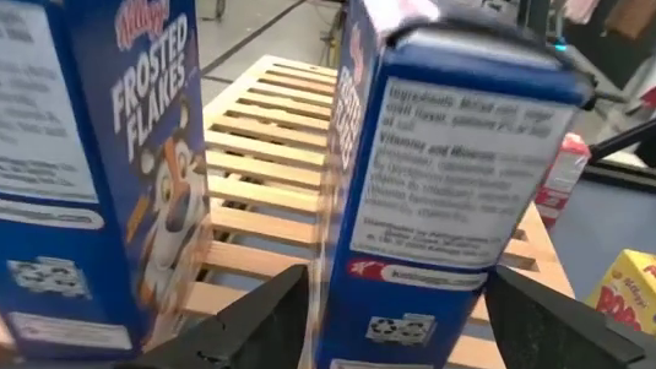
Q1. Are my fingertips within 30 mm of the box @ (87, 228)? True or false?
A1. false

